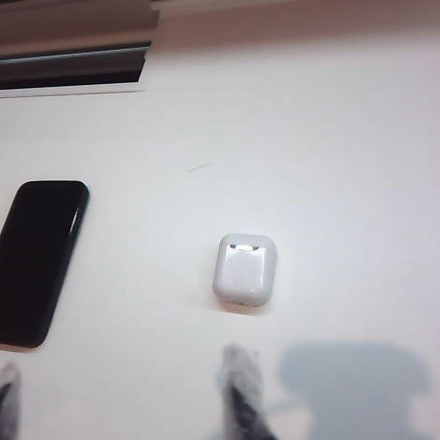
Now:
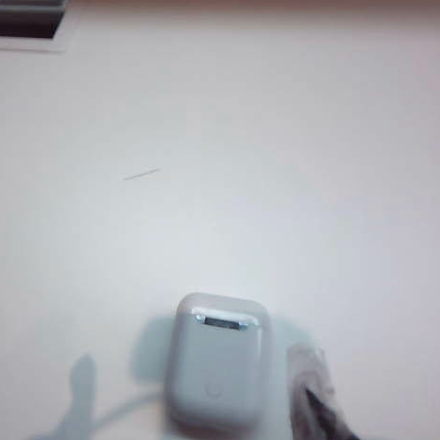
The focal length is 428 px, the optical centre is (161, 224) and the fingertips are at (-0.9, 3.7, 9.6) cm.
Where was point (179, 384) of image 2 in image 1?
[221, 279]
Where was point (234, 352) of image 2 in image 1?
[251, 262]
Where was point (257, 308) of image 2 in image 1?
[267, 239]
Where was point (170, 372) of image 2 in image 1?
[215, 275]
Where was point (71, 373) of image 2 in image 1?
[161, 281]
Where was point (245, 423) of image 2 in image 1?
[260, 300]
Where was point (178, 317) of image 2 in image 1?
[220, 247]
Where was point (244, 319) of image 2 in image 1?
[258, 245]
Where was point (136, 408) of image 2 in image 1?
[199, 296]
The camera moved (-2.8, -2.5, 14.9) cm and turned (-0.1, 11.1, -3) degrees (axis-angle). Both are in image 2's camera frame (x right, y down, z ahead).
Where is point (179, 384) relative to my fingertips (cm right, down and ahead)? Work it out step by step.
In image 1: (221, 279)
Lens distortion: small
Corrected for the turn = (221, 279) rotated by (0.1, -11.1, 3) degrees = (135, 279)
Shift in y = 279 - 384 = -105 px
Pixels from centre = 279 - 224 = 55 px
Depth = (focal length * move down - pixels from centre * move ahead) / shift = (428 * (-2.5) - 55 * 14.9) / (-105) = (-1070 - 819.5) / (-105) = -1889.5 / (-105) = 18.0 cm
Right of the camera = (x - centre x) * depth / focal length = (179 - 161) * 18.0 / 428 = 0.8 cm
Down from the camera = (y - centre y) * depth / focal length = (384 - 224) * 18.0 / 428 = 6.7 cm
From the fingertips = (right, down, depth) - fingertips = (0.8, 6.7, 18.0) - (-0.9, 3.7, 9.6) = (1.7, 3.0, 8.4) cm
Between the fingers? no
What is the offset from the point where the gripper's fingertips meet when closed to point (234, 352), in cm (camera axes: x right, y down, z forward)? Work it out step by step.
In image 1: (251, 262)
Lens distortion: small
Corrected for the turn = (251, 262) rotated by (0.1, -11.1, 3) degrees = (165, 263)
Shift in y = 263 - 352 = -89 px
Pixels from centre = 263 - 224 = 39 px
Depth = (focal length * move down - pixels from centre * move ahead) / shift = (428 * (-2.5) - 39 * 14.9) / (-89) = (-1070 - 581.1) / (-89) = -1651.1 / (-89) = 18.6 cm
Right of the camera = (x - centre x) * depth / focal length = (234 - 161) * 18.6 / 428 = 3.2 cm
Down from the camera = (y - centre y) * depth / focal length = (352 - 224) * 18.6 / 428 = 5.6 cm
From the fingertips = (right, down, depth) - fingertips = (3.2, 5.6, 18.6) - (-0.9, 3.7, 9.6) = (4.1, 1.9, 9.0) cm
Between the fingers? no
